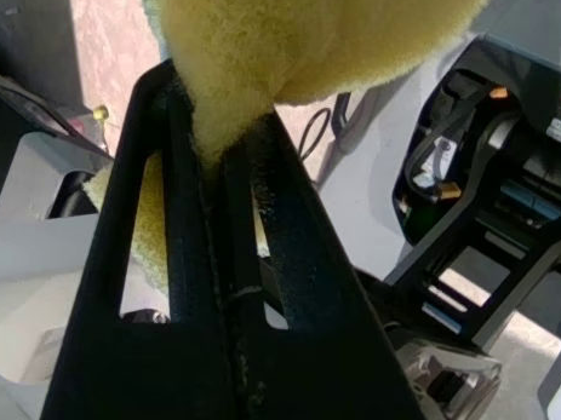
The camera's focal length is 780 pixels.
**In this picture, how far from the camera is pixel 15,45?**
That's 212.3 centimeters.

**From the camera, how far is pixel 544,292?**
Close to 116.8 centimeters.

**is pixel 43,263 further away than 69 centimeters from cam
(Y/N)**
N.

